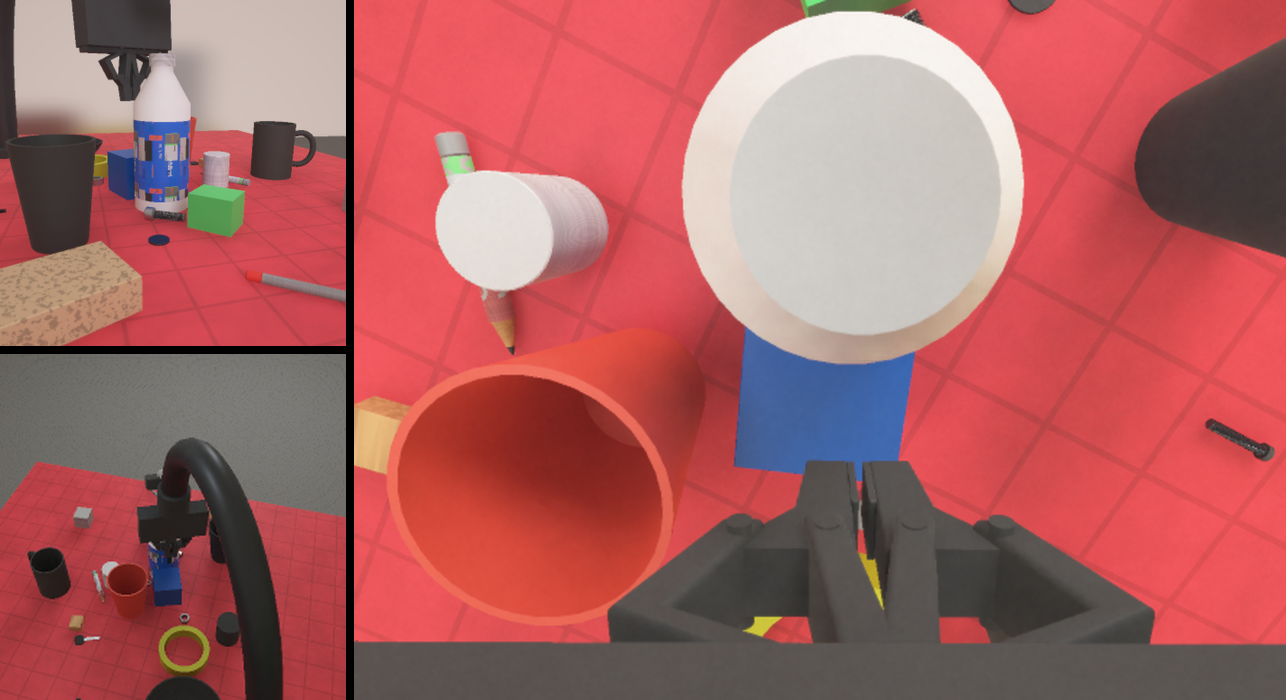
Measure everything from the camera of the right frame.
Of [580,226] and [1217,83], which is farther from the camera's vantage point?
[580,226]

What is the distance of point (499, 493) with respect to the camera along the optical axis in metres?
0.205

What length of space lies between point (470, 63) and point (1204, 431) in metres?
0.343

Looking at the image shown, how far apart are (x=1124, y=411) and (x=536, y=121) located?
27.6 cm

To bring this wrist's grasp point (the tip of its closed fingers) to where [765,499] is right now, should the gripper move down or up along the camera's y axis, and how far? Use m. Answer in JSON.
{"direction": "down", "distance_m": 0.039}

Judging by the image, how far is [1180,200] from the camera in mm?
206

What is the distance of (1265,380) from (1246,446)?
3.0 centimetres

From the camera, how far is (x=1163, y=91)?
0.755ft

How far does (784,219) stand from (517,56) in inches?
8.88

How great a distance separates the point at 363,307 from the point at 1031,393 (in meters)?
0.294

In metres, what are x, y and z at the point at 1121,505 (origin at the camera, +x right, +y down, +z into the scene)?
(0.138, 0.071, 0.274)

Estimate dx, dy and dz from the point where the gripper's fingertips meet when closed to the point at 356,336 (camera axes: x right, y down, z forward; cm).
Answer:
(-21.3, -3.7, 12.9)

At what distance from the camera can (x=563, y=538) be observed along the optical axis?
20.8cm

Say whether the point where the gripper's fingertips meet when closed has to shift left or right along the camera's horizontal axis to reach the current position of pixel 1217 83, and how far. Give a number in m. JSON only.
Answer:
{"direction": "right", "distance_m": 0.117}

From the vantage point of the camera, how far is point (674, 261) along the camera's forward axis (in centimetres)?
25.1

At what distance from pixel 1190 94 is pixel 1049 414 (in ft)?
0.437

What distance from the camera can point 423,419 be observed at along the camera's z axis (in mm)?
166

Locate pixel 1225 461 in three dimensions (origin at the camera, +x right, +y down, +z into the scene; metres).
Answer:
(0.182, 0.050, 0.267)

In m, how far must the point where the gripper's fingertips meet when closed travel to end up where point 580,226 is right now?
0.151

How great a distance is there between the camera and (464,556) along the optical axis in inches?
7.21

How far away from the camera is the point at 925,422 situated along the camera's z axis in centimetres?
26.6

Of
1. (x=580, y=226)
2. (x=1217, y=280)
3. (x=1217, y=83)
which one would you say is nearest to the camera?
(x=1217, y=83)

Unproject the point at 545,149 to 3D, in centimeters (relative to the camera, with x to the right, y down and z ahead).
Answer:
(-11.1, -8.1, 24.1)

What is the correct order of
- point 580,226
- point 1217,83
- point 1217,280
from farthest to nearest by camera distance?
point 1217,280, point 580,226, point 1217,83

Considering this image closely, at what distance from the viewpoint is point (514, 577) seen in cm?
18.8

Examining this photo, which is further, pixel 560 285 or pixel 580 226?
pixel 560 285

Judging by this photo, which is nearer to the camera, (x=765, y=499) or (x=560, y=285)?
(x=560, y=285)
